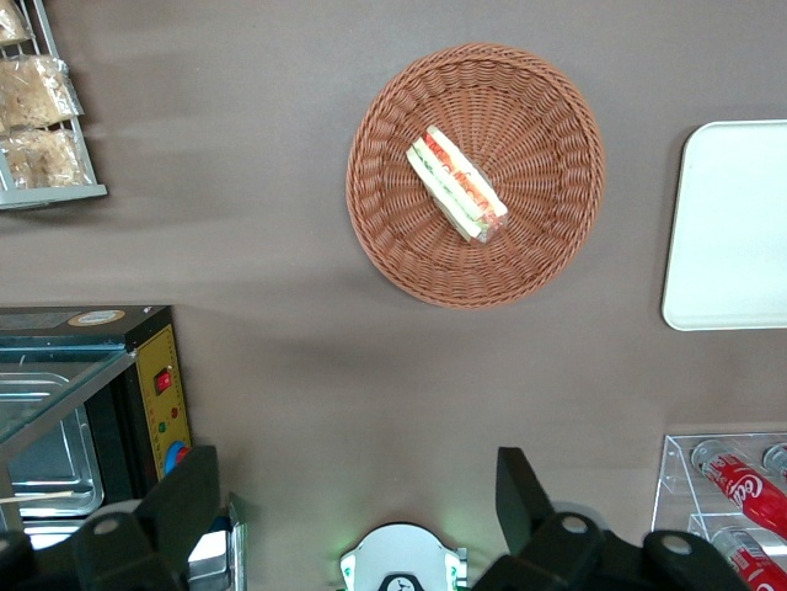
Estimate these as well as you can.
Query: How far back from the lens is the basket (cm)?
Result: 59.6
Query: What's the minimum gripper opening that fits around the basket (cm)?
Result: 29.3
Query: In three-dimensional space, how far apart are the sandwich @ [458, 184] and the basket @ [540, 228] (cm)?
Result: 14.8
